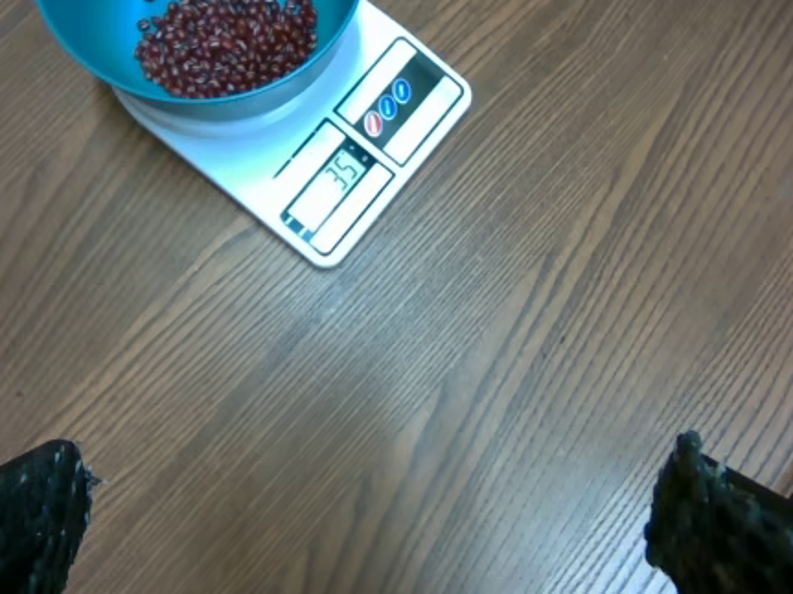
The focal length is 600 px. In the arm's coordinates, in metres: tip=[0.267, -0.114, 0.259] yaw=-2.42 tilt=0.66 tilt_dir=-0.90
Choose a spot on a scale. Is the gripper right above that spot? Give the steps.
Scale: pixel (317, 160)
Going straight down, the gripper lands at: (361, 410)
Offset right in the picture ~ -0.028 m
Offset up in the picture ~ 0.148 m
Picture right, in the arm's axes = (cos(yaw), sin(yaw)) = (cos(-2.42), sin(-2.42)) = (-0.751, -0.661)
Picture up, in the arm's axes = (-sin(yaw), cos(yaw)) = (0.661, -0.751)
Move = offset right * picture right + offset up * picture up = -0.028 * (-0.751, -0.661) + 0.148 * (0.661, -0.751) = (0.119, -0.093) m
New position = tip + move = (0.267, -0.114) + (0.119, -0.093) = (0.386, -0.207) m
Distance to move = sqrt(0.119**2 + (-0.093)**2) = 0.151 m
Lined up (within 0.02 m)? 0.151 >= 0.02, so no
